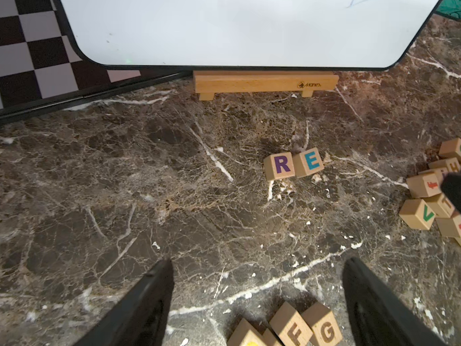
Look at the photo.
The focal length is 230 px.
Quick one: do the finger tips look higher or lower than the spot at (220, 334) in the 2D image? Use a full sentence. In the 2D image, the finger tips appear higher than the spot at (220, 334).
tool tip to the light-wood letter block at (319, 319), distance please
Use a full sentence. The gap from the gripper tips to the light-wood letter block at (319, 319) is around 21.9 cm.
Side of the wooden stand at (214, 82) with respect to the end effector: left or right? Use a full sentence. To bring the tool in line with the wooden stand, nudge it left.
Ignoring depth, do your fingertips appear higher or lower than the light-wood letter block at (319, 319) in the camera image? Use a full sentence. In the camera image, the fingertips appear higher than the light-wood letter block at (319, 319).
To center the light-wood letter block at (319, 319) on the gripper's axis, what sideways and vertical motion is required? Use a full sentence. The alignment correction needed for the light-wood letter block at (319, 319) in gripper coordinates is 7.2 cm to the right and 19.2 cm down.
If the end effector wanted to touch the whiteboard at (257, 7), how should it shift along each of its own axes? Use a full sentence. Seen from the gripper's frame, the fingertips reach the whiteboard by moving 0.3 cm to the right, 9.9 cm up and 20.1 cm forward.
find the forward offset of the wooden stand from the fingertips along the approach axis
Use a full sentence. In the pointing direction, the distance still to close between the jaws and the wooden stand is 19.3 cm.
